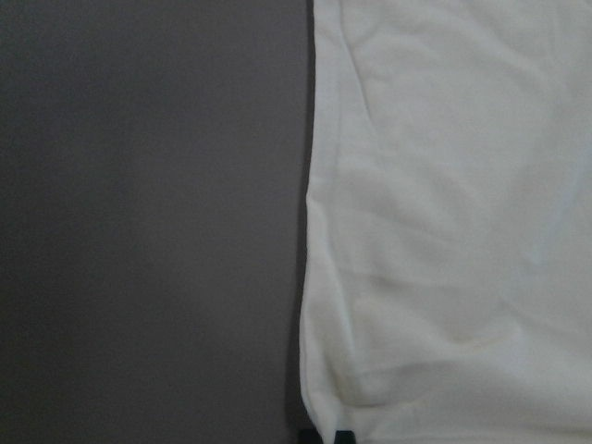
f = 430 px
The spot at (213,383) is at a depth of 6.3 inches.
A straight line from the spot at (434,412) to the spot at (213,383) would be 3.2 inches long.
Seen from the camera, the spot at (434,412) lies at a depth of 6.1 inches.
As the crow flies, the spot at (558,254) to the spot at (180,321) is 5.8 inches.
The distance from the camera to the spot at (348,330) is 6.3 inches.
